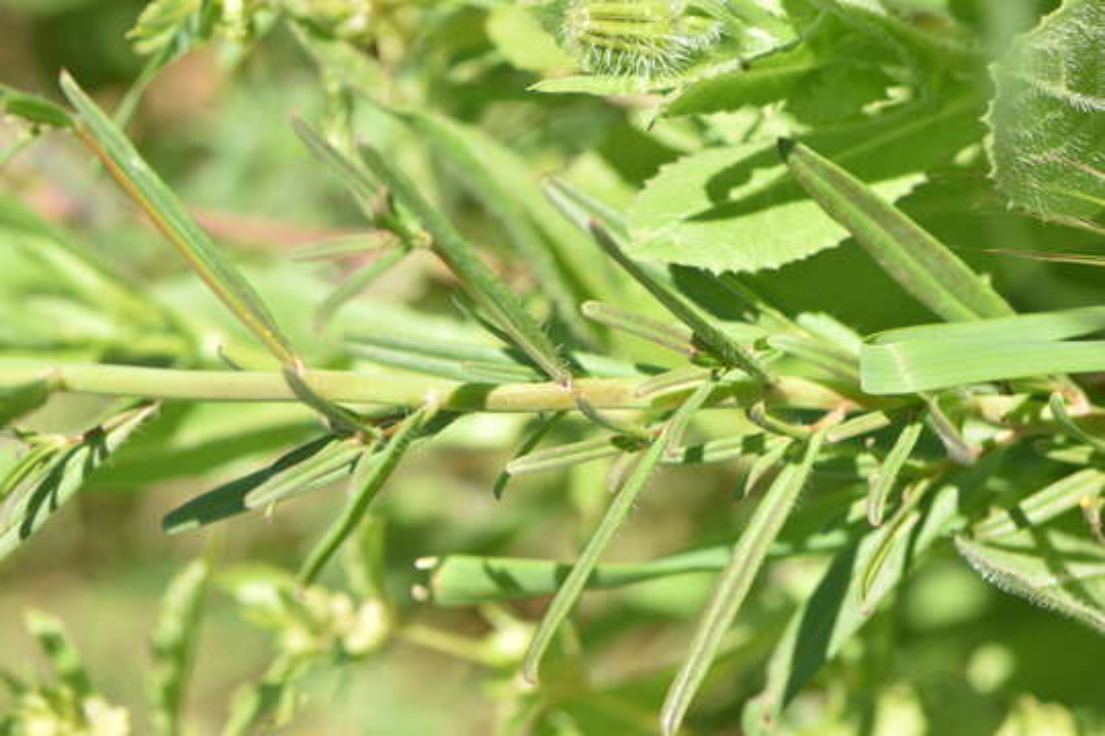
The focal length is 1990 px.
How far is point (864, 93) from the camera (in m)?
0.15
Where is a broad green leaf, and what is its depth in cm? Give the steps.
Location: (768, 197)
Endpoints: (629, 246), (977, 123)
Apparent span = √((977 - 629)² + (246 - 123)²) = 369 px
True span ≈ 2.7 cm
Depth = focal length · true span / apparent span = 1990 · 2.7 / 369 = 14.6 cm
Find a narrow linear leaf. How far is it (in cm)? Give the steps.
Location: (606, 577)
Endpoints: (430, 585), (848, 540)
Apparent span = √((848 - 430)² + (585 - 540)²) = 420 px
True span ≈ 3.2 cm
Depth = focal length · true span / apparent span = 1990 · 3.2 / 420 = 15.2 cm
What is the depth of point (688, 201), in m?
0.15
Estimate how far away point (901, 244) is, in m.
0.13
